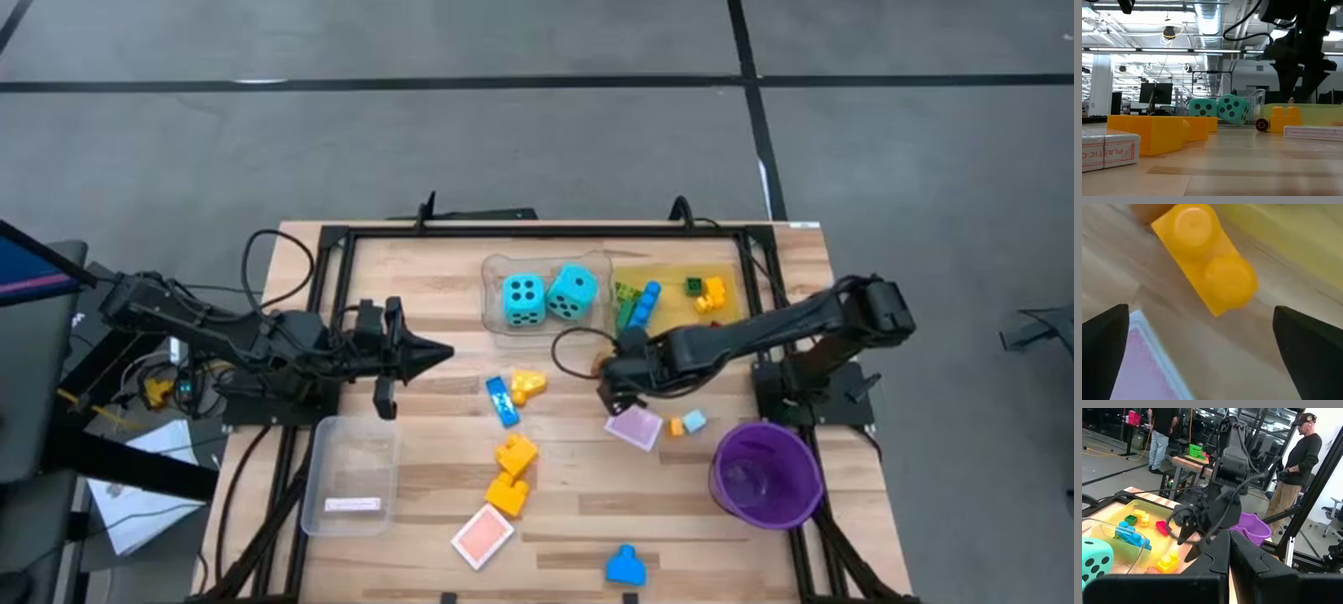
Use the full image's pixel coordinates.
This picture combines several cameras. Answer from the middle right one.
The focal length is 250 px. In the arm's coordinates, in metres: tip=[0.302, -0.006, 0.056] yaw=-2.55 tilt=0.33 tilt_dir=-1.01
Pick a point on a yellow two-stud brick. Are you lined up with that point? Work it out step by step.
Yellow two-stud brick: pixel (1206, 258)
Where the gripper would land: (1193, 295)
Error right in the image ~ 0.004 m
Error up in the image ~ 0.025 m
Image right, in the arm's axes = (cos(yaw), sin(yaw)) = (cos(-2.55), sin(-2.55)) = (-0.830, -0.558)
Image up, in the arm's axes = (-sin(yaw), cos(yaw)) = (0.558, -0.830)
Move = error right * image right + error up * image up = 0.004 * (-0.830, -0.558) + 0.025 * (0.558, -0.830) = (0.011, -0.023) m
Goal = tip + move = (0.302, -0.006) + (0.011, -0.023) = (0.313, -0.029) m
Distance to move = sqrt(0.011**2 + (-0.023)**2) = 0.025 m
Lined up (within 0.02 m)? 0.025 >= 0.02, so no
